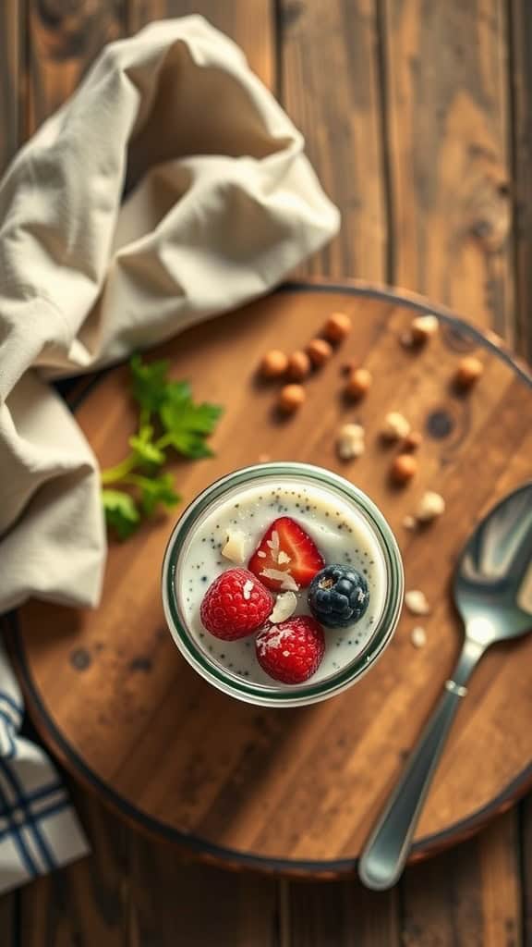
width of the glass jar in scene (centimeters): 8
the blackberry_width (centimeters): 2
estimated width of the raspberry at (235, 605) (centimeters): 2
